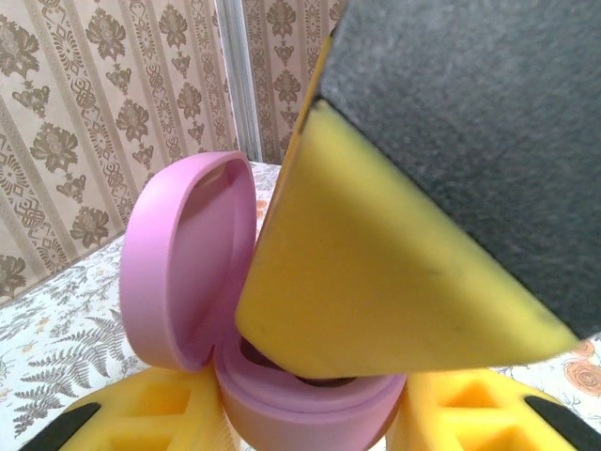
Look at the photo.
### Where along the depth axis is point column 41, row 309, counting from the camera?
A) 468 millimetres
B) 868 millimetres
A

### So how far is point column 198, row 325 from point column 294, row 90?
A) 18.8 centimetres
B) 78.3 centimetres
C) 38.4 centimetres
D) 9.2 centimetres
B

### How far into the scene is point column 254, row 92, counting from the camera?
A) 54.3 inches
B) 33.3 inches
B

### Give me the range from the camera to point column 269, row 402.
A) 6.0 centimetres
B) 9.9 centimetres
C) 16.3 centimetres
A

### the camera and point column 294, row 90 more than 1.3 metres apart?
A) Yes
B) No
B

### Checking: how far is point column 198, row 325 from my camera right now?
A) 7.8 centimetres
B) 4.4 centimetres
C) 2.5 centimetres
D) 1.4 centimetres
A

